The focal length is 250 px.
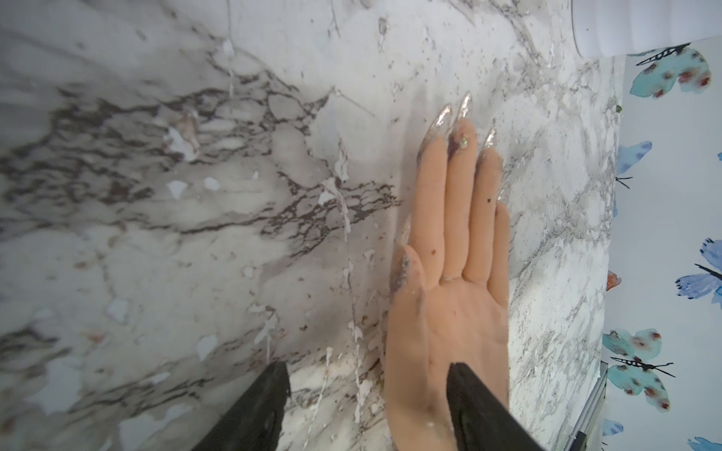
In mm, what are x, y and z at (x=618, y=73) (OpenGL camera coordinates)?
(401, 231, -397)

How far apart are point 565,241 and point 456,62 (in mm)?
268

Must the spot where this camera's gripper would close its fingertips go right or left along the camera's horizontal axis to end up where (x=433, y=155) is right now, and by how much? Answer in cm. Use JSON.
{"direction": "right", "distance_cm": 3.0}

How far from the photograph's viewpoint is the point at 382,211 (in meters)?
0.123

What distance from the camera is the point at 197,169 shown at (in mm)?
76

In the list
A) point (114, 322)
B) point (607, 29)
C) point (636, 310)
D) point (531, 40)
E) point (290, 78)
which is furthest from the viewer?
point (636, 310)

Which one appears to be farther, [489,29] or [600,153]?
[600,153]

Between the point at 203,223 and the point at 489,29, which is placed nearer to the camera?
the point at 203,223

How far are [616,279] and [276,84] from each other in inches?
29.61

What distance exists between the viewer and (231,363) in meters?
0.087

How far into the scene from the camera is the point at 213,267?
0.266ft

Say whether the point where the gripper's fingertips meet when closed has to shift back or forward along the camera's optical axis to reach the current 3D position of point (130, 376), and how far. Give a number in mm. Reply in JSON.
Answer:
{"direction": "back", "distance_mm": 24}

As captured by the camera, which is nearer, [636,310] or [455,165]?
[455,165]

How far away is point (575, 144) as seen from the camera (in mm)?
296

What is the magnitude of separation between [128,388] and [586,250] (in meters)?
0.501

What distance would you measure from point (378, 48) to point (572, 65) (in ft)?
0.906

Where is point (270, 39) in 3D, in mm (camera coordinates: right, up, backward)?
(-31, 60, -85)

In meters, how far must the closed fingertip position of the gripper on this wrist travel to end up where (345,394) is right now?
0.033

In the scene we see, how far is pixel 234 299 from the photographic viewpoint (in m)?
0.086

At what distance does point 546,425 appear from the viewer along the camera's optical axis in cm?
33.1

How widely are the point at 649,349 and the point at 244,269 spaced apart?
2.622 ft

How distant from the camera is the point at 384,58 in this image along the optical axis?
11.4 centimetres

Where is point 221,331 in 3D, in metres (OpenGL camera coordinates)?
(-0.047, -0.032, -0.084)

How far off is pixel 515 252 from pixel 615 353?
0.604 metres

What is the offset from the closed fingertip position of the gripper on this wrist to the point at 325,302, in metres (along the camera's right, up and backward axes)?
(-0.016, 0.022, -0.012)

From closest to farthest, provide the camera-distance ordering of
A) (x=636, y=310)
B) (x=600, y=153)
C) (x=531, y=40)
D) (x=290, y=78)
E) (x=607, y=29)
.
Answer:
(x=290, y=78) → (x=531, y=40) → (x=607, y=29) → (x=600, y=153) → (x=636, y=310)

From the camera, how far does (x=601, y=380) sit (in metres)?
0.554
